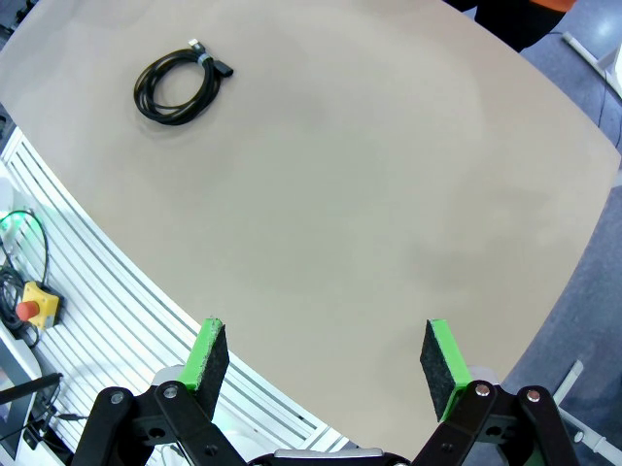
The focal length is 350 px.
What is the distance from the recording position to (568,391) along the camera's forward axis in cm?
114.7

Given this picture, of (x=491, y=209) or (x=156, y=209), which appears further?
(x=156, y=209)

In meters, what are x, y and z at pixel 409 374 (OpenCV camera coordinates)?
(0.122, 0.169, 0.411)

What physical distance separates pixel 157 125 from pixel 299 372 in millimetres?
389

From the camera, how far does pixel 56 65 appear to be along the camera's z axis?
1.588ft

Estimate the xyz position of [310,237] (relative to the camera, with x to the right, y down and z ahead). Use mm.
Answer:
(-2, -3, 429)

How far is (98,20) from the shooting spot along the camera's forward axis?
1.585 feet

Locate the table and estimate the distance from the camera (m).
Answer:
[389,175], 0.427 m

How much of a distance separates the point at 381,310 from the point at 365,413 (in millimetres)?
137

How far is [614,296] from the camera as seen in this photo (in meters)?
1.188

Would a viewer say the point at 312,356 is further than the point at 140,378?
No

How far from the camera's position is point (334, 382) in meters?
0.417

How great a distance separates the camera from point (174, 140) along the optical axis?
17.75 inches

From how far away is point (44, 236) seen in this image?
0.616 meters

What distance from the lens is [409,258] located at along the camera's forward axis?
0.420m

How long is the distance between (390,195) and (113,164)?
0.395 metres

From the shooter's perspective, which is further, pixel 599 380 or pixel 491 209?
pixel 599 380

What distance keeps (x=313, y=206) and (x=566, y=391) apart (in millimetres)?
1487
